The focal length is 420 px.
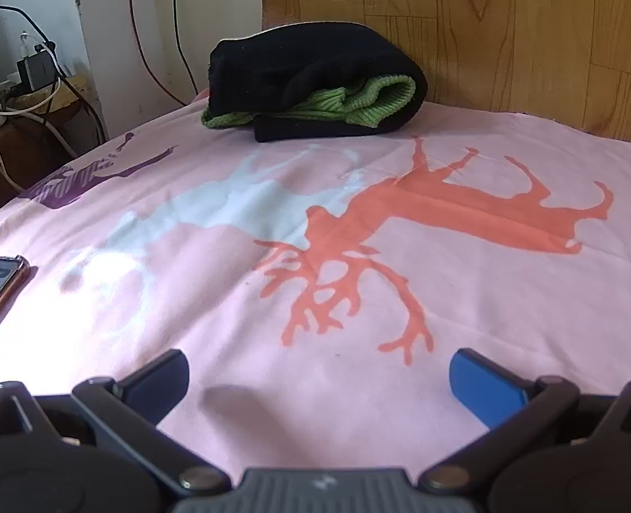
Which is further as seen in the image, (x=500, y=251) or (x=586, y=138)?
(x=586, y=138)

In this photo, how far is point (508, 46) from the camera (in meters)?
0.362

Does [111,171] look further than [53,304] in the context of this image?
Yes

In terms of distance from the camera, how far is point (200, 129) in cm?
39.4

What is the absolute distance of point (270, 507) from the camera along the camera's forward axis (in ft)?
0.181

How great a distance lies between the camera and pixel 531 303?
0.174m

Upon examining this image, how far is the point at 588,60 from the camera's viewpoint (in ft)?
1.046

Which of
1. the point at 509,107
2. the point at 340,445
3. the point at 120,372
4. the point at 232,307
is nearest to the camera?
the point at 340,445

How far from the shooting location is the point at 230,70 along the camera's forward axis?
0.305 metres

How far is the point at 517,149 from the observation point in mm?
302

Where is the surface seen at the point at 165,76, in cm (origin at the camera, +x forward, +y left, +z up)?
(58.7, 23.8, 28.4)

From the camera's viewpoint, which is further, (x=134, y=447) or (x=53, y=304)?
(x=53, y=304)

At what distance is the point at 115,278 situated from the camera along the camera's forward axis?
217mm

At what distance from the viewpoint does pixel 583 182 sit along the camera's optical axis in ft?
0.835

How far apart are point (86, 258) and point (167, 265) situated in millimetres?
64

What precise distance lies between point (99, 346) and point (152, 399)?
88 millimetres

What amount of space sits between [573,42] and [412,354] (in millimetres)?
373

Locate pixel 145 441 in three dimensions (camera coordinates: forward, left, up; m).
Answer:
(0.070, 0.033, -0.036)

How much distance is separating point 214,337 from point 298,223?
9.2 cm

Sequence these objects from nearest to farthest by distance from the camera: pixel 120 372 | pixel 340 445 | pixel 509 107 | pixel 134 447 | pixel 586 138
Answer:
pixel 134 447
pixel 340 445
pixel 120 372
pixel 586 138
pixel 509 107

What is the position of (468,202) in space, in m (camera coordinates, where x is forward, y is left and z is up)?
(0.244, -0.095, 0.033)

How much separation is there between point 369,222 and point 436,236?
0.039 metres

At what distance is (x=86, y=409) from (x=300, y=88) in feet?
0.955
